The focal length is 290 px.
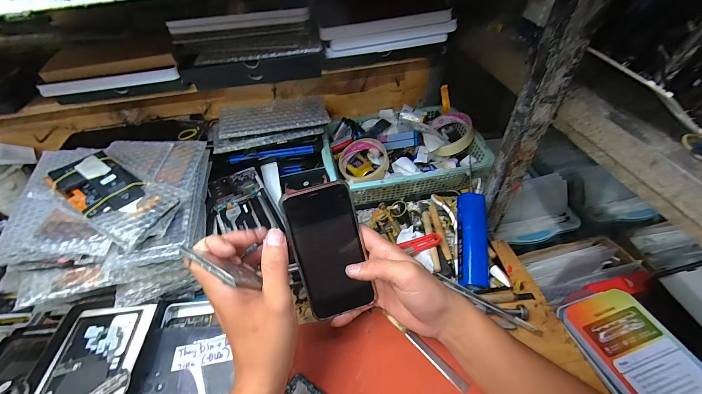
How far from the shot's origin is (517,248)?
66.4cm

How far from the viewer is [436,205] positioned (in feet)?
1.585

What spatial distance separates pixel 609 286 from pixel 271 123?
1.786 feet

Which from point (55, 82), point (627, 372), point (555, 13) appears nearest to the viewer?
point (555, 13)

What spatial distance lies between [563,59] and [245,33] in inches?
14.37

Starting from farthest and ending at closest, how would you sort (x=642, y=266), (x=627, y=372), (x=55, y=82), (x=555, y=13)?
(x=642, y=266)
(x=55, y=82)
(x=627, y=372)
(x=555, y=13)

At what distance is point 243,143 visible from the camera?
457mm

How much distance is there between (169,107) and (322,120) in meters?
0.265

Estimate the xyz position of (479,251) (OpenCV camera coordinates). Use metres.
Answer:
(0.170, 0.072, 0.392)

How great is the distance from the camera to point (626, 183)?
0.259 metres

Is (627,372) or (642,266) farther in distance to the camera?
(642,266)

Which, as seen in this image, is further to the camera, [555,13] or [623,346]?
[623,346]

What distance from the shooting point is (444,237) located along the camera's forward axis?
445mm

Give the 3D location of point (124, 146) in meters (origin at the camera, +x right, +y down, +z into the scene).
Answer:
(-0.314, -0.069, 0.408)

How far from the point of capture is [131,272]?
1.117 ft

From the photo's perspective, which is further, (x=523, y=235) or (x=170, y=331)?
(x=523, y=235)

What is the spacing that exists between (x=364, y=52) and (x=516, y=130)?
23.1 centimetres

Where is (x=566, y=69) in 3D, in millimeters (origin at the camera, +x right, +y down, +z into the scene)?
(202, -120, 277)

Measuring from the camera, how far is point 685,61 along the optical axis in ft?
0.838

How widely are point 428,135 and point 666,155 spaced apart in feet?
1.034

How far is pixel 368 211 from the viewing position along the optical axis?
0.507m

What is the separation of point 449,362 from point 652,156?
0.903 feet

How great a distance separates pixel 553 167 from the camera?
0.648 m
